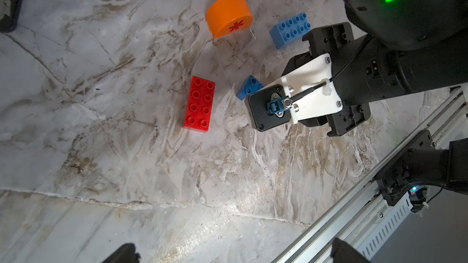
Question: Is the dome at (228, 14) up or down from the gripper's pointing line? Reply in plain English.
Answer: For pointing at the dome at (228, 14), the required vertical shift in the tool frame is up.

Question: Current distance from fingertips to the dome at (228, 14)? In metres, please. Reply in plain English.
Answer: The separation between the fingertips and the dome at (228, 14) measures 0.268 metres.

